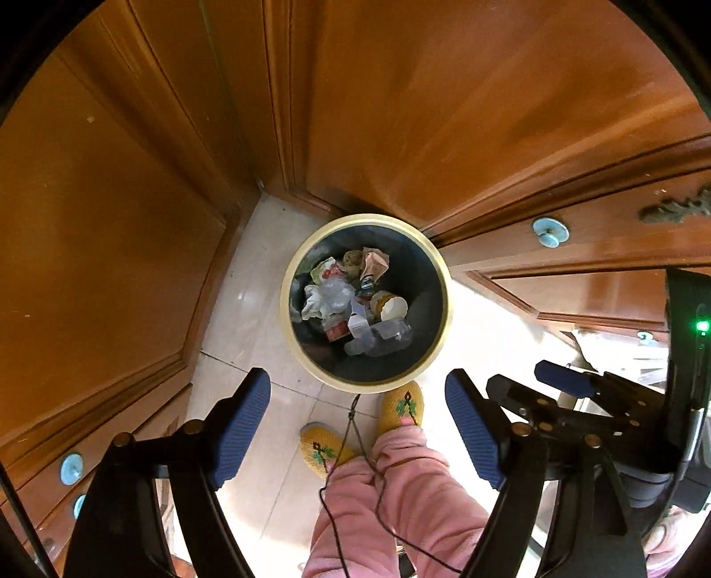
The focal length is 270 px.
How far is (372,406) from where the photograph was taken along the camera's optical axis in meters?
0.593

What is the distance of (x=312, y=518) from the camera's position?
1.851ft

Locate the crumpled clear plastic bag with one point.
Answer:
(336,294)

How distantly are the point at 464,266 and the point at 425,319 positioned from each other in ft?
0.387

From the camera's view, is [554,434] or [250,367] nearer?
[554,434]

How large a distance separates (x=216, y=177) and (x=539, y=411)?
0.377 metres

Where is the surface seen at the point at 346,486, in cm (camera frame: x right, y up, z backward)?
(-1.5, -36.1, -44.8)

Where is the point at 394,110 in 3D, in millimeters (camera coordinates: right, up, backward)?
(30, 143, -169)

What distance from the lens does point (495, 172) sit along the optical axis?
0.597 feet

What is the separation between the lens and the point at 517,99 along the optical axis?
0.345 ft

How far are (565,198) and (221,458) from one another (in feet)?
0.842

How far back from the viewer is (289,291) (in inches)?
12.81

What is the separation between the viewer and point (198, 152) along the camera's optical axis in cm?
21.5

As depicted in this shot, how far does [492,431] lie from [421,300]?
37.6 cm

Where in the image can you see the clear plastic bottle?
(378,336)

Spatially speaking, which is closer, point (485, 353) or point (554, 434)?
point (554, 434)

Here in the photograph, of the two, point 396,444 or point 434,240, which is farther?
point 396,444

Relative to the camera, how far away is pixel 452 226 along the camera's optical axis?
314 millimetres

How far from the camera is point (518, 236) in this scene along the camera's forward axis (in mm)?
238

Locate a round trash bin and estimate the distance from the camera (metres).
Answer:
[438, 267], 0.371 metres
